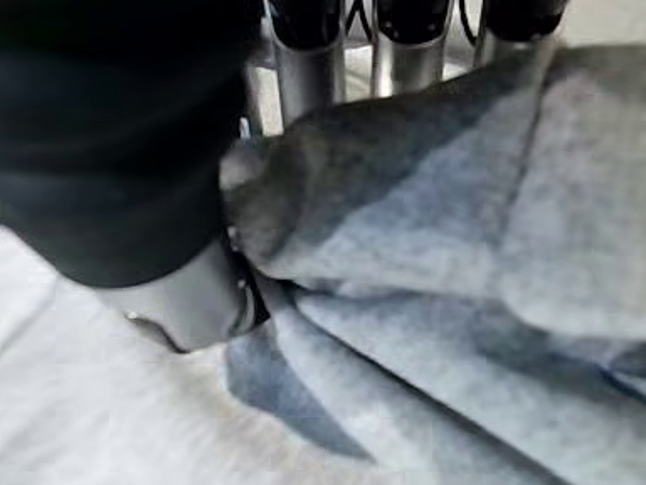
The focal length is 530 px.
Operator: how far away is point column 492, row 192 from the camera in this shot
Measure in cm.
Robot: That's 8cm.
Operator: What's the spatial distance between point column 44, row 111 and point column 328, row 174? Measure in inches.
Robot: They're about 2in apart.
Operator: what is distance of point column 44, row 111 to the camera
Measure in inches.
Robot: Depth: 2in.
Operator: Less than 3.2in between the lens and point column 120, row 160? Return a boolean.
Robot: True
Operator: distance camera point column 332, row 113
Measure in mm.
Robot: 97mm.
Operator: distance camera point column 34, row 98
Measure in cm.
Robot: Depth: 5cm.
